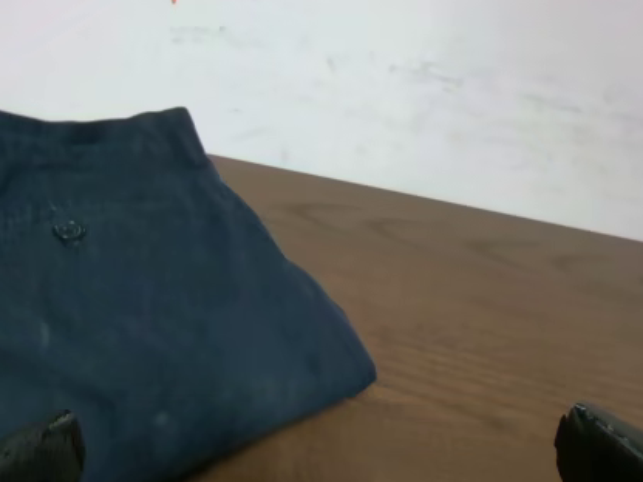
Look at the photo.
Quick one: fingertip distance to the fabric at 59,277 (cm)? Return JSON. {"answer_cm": 20}
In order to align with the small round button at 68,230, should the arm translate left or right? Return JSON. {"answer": "left"}
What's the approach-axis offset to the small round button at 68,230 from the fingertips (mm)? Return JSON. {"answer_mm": 174}
